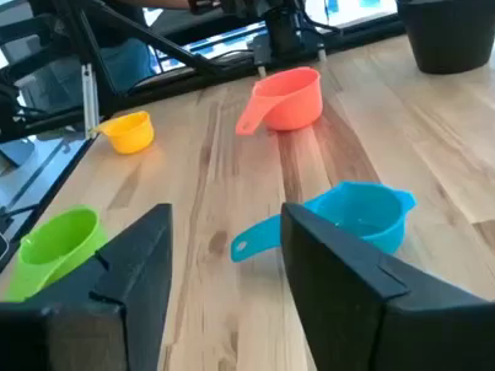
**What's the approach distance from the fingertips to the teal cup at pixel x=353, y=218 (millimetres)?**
182 mm.

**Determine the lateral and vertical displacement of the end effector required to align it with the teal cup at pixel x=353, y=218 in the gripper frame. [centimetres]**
Right 12 cm, down 11 cm.

